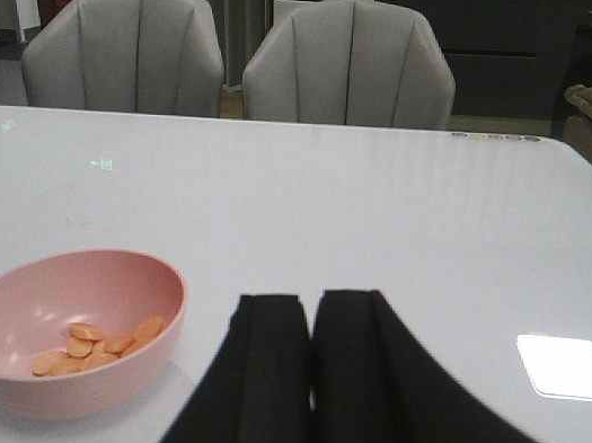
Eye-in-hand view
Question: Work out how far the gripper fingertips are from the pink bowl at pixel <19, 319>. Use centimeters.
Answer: 30.1 cm.

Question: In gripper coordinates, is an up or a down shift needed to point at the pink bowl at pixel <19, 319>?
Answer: Down.

